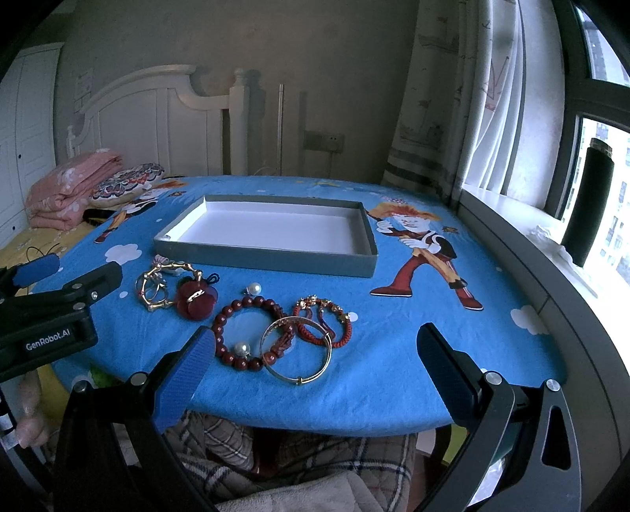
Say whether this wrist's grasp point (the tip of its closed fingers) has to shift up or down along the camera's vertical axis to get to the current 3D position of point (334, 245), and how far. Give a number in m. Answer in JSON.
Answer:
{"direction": "up", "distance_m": 0.058}

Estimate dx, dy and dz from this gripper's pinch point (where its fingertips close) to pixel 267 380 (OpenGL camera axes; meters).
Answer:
(-0.041, -0.059, -0.045)

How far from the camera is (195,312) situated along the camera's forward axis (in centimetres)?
20.7

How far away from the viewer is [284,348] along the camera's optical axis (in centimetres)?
19.7

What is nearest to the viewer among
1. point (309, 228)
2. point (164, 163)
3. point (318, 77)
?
point (309, 228)

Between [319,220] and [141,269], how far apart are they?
0.29 metres

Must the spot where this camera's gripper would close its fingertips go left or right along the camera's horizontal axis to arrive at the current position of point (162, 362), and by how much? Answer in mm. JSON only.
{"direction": "left", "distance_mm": 58}

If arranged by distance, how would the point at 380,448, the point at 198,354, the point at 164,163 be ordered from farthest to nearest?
the point at 164,163 > the point at 380,448 > the point at 198,354

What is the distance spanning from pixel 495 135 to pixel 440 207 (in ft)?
0.87

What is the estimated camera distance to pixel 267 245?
1.102 feet

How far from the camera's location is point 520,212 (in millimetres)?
431

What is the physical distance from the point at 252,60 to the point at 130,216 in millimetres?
893

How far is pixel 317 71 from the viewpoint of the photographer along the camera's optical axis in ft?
2.69

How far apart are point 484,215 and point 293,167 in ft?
2.84

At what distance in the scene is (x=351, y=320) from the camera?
0.23m

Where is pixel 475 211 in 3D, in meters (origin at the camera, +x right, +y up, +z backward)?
(0.351, 0.108, -0.448)

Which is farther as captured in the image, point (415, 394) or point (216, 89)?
point (216, 89)

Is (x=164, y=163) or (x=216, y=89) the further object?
(x=164, y=163)

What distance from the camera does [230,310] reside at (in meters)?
0.23

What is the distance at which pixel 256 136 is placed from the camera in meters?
0.99

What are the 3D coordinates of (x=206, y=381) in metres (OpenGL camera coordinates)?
(-0.090, -0.098, -0.164)

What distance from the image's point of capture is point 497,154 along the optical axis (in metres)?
0.49

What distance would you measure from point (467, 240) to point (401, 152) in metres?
0.47

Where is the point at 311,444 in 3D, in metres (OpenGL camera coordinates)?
(-0.008, -0.265, -0.278)

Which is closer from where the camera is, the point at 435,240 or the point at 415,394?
the point at 415,394

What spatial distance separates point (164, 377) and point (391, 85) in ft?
3.81

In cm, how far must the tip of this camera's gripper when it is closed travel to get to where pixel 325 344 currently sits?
8.7
